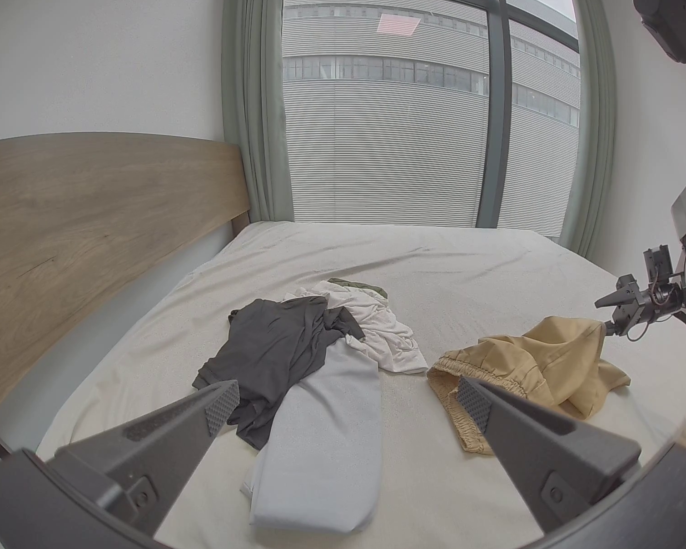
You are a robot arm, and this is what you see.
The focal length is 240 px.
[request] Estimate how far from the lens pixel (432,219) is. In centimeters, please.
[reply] It's roughly 153.0 centimeters from the lens.
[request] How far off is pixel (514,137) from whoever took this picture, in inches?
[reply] 47.4 inches from the camera.
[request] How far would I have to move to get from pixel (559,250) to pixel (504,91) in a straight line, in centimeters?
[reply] 104.7 centimeters or so.
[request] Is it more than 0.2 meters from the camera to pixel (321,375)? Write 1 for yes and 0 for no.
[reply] 1
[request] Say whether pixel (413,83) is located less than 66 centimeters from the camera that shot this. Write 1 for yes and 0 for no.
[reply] 0
